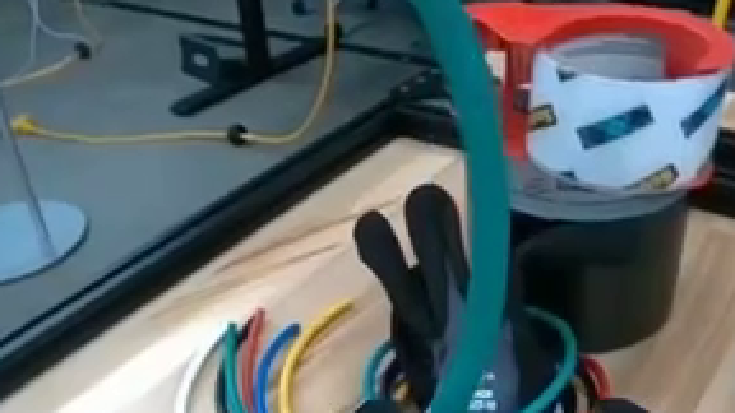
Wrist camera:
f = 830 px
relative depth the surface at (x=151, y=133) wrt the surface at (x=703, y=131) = 2.49 metres
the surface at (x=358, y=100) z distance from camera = 2.94 metres
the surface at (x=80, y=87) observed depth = 3.27 metres
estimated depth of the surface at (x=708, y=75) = 0.34 metres
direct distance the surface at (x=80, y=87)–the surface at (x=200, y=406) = 3.12 metres
